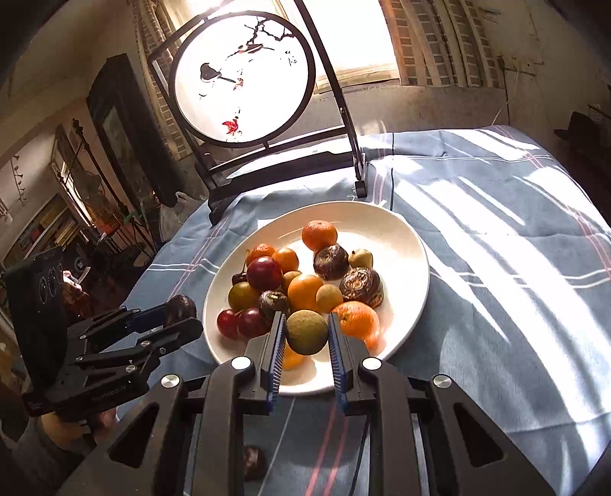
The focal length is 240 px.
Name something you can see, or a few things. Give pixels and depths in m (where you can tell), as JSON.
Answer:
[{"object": "small dark fruit", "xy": [255, 462]}, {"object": "green-brown round fruit", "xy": [307, 331], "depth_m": 0.114}]

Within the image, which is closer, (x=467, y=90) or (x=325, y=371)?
(x=325, y=371)

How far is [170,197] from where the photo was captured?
1391mm

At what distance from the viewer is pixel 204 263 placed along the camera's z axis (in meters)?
0.371

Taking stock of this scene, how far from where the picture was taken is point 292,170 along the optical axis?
46.5 cm

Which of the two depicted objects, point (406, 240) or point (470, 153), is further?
point (470, 153)

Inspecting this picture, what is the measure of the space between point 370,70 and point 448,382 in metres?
1.142

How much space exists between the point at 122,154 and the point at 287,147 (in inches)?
65.75

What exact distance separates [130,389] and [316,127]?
120.3 centimetres

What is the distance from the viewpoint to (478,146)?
0.380 metres

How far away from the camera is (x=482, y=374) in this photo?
0.439ft

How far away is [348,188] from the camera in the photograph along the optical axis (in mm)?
425

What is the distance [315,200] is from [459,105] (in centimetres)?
89.6

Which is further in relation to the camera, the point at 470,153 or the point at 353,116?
the point at 353,116

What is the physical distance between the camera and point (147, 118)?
111.6 cm

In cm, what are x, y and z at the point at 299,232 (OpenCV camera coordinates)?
(-1.0, -3.9, 33.8)

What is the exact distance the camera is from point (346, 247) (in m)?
0.293

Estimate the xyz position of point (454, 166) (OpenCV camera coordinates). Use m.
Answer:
(0.279, -0.176, 0.356)
